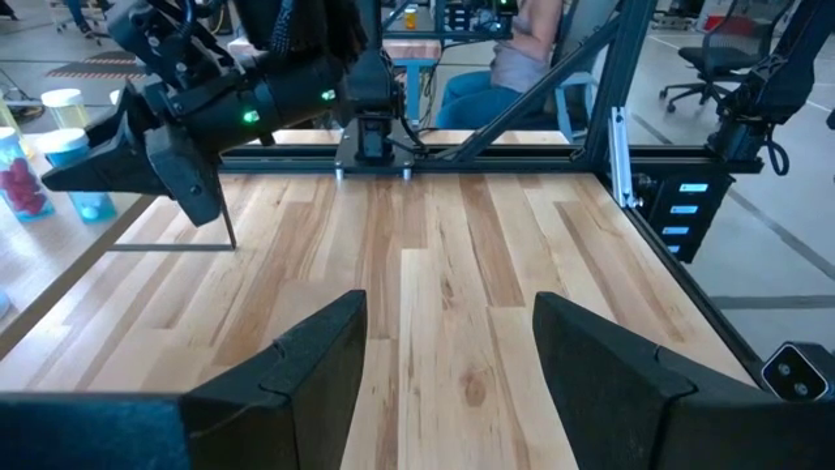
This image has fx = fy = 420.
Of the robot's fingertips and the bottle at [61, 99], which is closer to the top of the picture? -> the bottle at [61, 99]
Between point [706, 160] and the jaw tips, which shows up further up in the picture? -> point [706, 160]
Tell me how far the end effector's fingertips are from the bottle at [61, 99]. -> 40 centimetres
